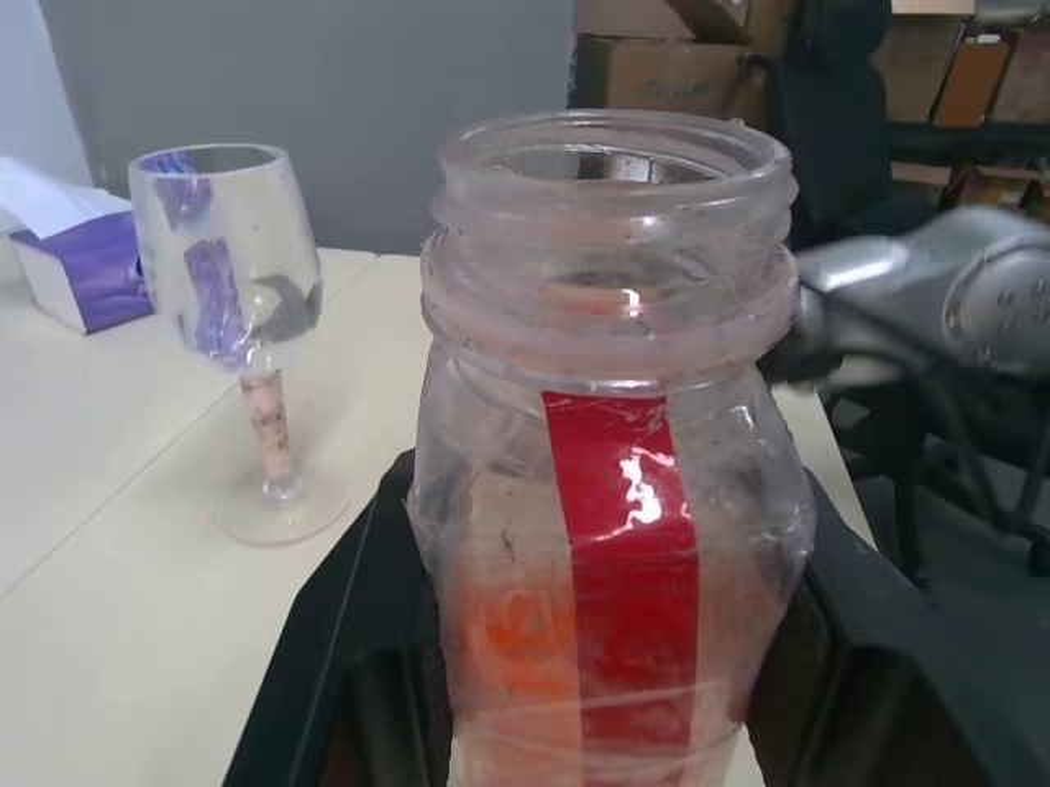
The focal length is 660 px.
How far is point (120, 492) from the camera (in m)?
0.333
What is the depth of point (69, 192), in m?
0.494
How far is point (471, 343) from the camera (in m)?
0.064
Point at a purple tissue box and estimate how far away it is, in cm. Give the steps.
Pixel: (82, 271)
Opposite edges: (72, 228), (94, 331)
Apparent size = sqrt((94 - 72)**2 + (331 - 228)**2) = 105 px
Actual size ~ 7.6 cm
Distance = focal length * actual size / apparent size = 660 * 7.6 / 105 = 47.8 cm
